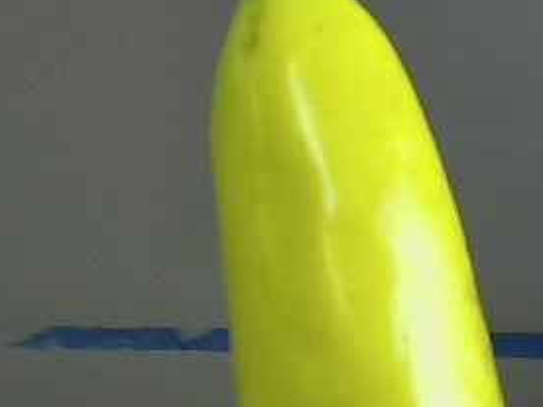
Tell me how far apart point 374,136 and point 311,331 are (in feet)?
0.102

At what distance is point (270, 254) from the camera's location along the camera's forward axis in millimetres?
134

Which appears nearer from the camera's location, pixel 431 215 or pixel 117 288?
pixel 431 215

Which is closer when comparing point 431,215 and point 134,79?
point 431,215

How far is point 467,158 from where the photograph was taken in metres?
0.378

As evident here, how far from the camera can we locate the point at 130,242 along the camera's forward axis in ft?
1.372

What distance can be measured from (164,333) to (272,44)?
0.276 m

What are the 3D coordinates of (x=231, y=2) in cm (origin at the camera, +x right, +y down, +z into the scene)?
(-1.9, -9.4, 42.8)

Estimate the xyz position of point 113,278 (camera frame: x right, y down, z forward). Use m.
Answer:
(-0.072, 0.034, 0.417)

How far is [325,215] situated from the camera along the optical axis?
13.1cm

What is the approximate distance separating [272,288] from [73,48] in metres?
0.344

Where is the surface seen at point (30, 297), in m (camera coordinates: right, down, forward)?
(-0.112, 0.044, 0.429)

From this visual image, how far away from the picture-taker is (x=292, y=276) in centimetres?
13.1

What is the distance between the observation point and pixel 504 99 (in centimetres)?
37.8

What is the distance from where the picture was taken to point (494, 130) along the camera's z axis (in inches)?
14.82

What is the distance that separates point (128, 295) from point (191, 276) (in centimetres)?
3.1

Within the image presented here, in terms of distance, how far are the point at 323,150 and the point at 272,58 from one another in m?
0.019

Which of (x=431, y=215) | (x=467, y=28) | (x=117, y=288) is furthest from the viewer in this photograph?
(x=117, y=288)

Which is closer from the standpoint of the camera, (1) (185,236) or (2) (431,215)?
(2) (431,215)

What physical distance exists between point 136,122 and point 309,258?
312 mm

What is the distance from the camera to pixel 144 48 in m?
0.437

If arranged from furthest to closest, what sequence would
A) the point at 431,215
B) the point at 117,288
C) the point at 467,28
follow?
the point at 117,288, the point at 467,28, the point at 431,215

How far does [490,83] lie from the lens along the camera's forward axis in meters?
0.381
